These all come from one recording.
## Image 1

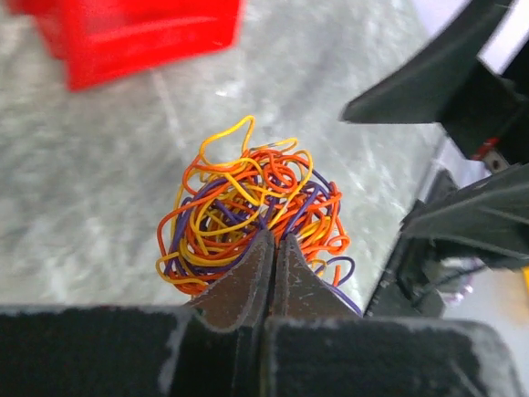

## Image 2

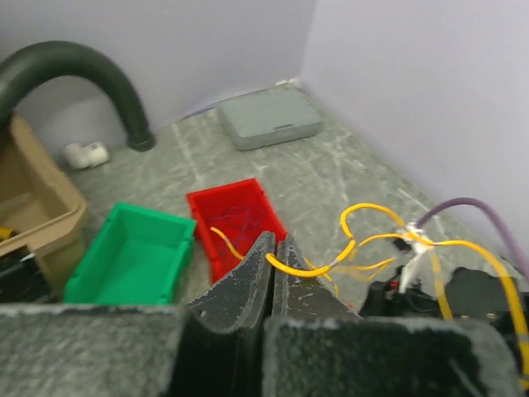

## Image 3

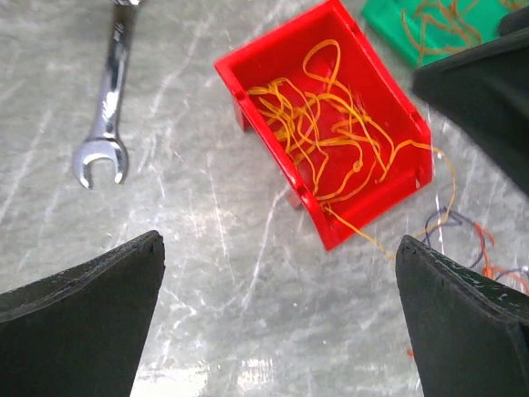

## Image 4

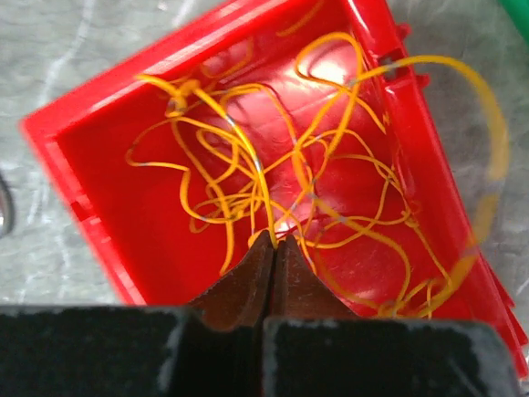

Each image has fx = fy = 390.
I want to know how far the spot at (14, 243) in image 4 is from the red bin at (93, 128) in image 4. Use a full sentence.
The distance of the spot at (14, 243) in image 4 from the red bin at (93, 128) in image 4 is about 0.162 meters.
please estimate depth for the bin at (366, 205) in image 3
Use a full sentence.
From where the picture was taken, the bin at (366, 205) in image 3 is about 0.337 meters away.
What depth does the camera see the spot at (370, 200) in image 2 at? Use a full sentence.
Measured from the camera, the spot at (370, 200) in image 2 is 0.776 meters away.
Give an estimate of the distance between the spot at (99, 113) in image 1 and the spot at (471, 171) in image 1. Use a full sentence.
The actual distance between the spot at (99, 113) in image 1 and the spot at (471, 171) in image 1 is close to 0.559 meters.
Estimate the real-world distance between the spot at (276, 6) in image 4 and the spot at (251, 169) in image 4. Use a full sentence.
The 3D distance between the spot at (276, 6) in image 4 and the spot at (251, 169) in image 4 comes to 0.092 meters.
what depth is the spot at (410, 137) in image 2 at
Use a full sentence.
Seen from the camera, the spot at (410, 137) in image 2 lies at a depth of 0.822 meters.
